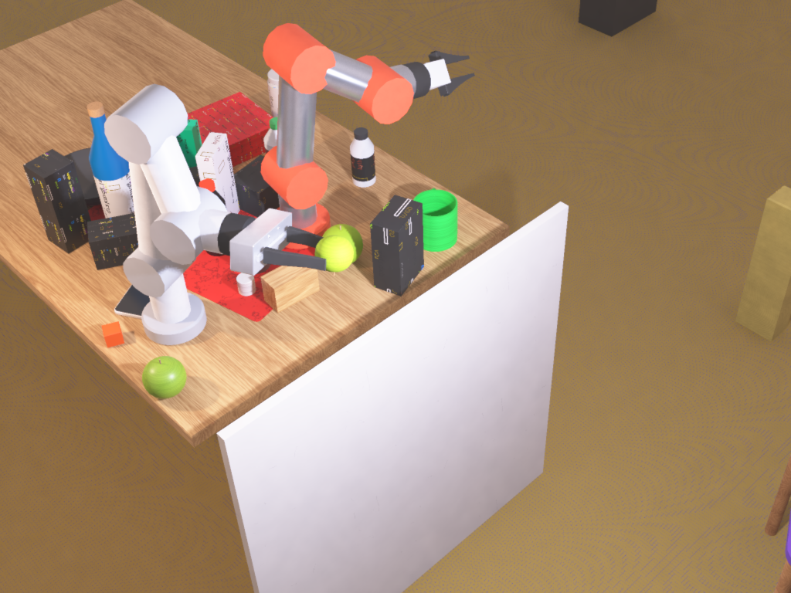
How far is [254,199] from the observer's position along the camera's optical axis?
2201 mm

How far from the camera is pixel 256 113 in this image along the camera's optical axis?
2423 millimetres

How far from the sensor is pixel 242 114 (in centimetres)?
242.1

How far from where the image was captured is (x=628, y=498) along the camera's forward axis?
2.536 meters

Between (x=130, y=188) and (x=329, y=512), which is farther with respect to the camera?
(x=130, y=188)

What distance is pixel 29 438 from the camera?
274.1 cm

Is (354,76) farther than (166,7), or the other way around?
(166,7)

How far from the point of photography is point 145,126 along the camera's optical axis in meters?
1.618

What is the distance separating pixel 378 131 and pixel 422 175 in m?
1.429

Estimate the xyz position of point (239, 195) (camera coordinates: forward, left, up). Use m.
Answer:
(2.226, 0.329, 0.213)

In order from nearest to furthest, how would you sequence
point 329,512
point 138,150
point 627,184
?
point 138,150, point 329,512, point 627,184

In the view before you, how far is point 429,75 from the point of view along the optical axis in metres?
2.066

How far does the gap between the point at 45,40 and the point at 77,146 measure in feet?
1.767

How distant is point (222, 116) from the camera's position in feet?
7.937

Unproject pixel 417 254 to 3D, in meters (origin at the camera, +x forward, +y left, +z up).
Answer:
(2.048, -0.043, 0.082)

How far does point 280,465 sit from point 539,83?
97.92 inches

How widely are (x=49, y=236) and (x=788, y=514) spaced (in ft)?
5.871

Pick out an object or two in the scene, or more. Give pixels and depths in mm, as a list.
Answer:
- mug [441, 226]: 2091 mm
- bottle [362, 159]: 2250 mm
